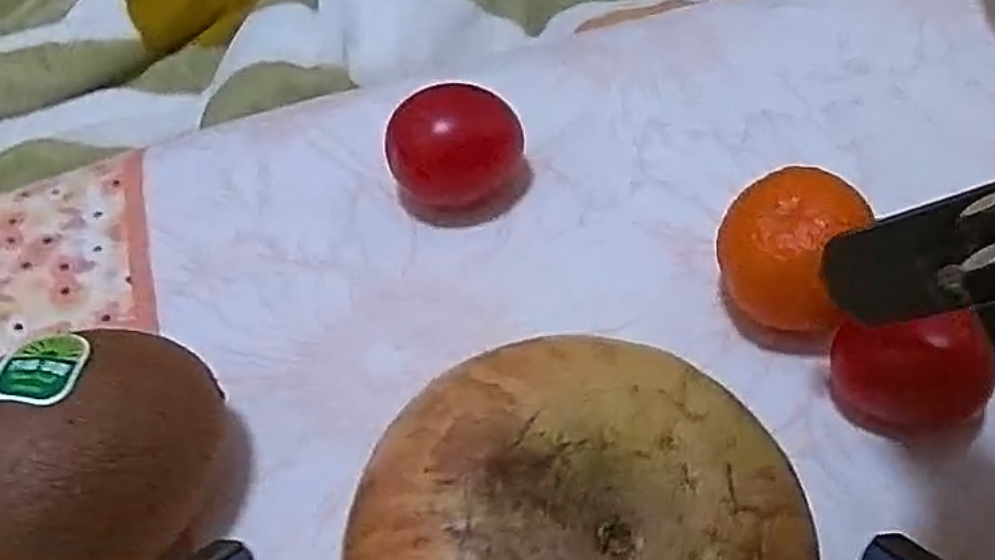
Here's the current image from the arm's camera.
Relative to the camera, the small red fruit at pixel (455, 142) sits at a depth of 0.232 m.
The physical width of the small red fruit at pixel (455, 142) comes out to 0.033 m.
